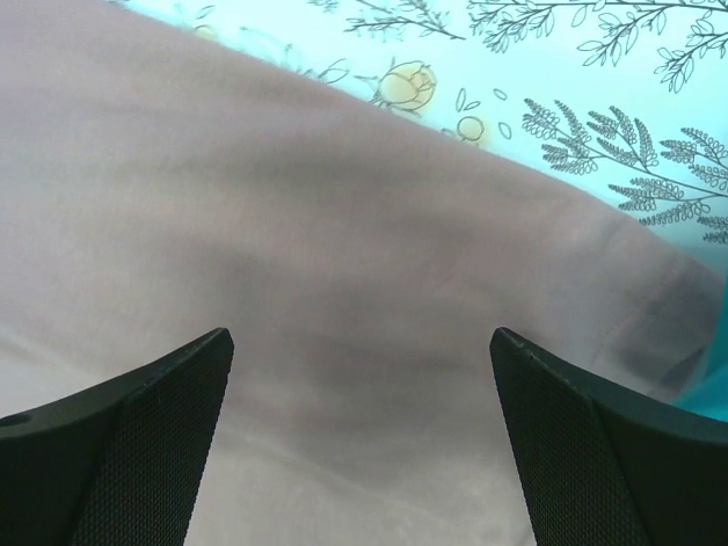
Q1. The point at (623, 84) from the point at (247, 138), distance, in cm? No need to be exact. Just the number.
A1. 13

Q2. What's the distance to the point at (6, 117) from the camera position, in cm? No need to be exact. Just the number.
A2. 17

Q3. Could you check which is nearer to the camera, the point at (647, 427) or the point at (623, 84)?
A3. point at (647, 427)

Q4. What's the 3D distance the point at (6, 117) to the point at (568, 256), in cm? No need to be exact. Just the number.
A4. 21

